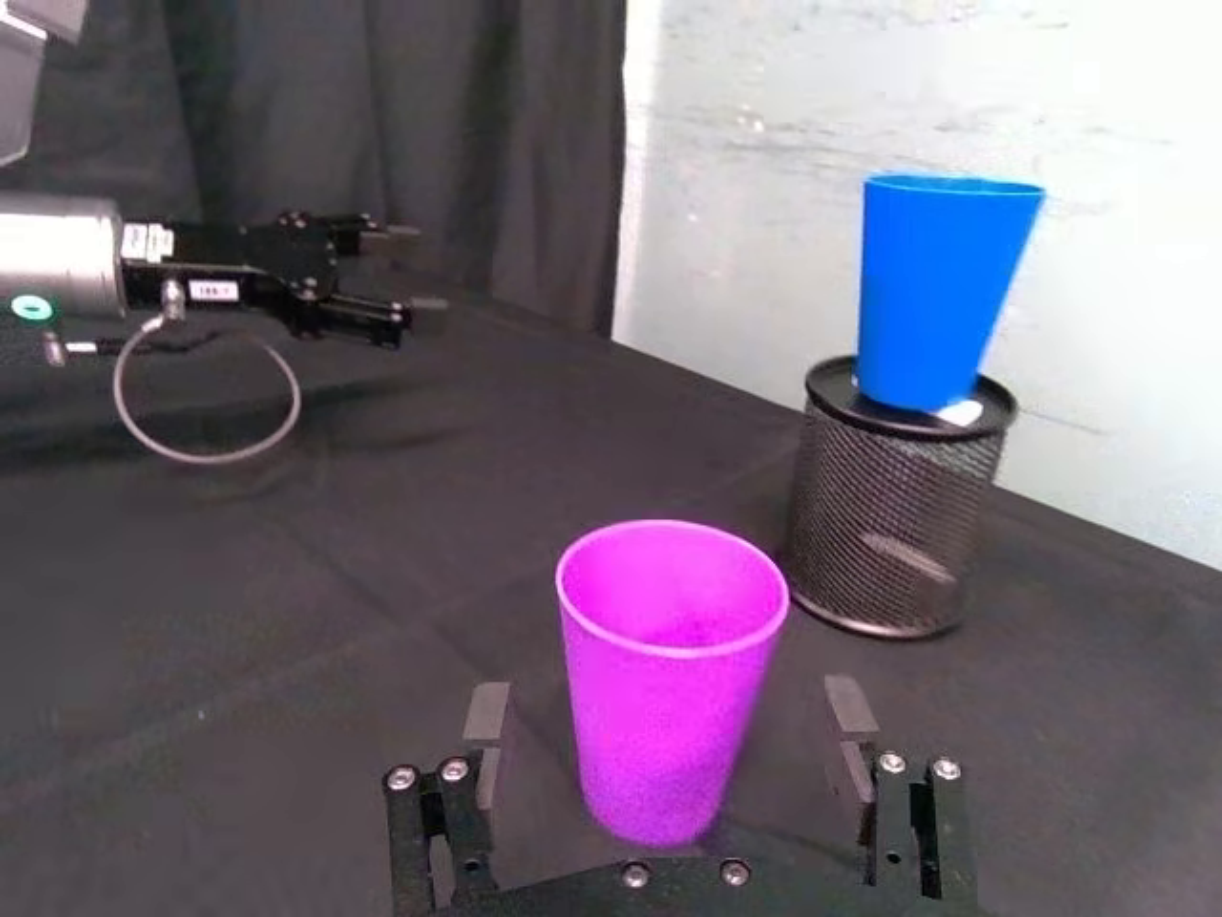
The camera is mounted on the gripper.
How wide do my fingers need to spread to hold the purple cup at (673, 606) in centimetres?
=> 5.4
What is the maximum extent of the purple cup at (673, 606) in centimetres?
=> 9.4
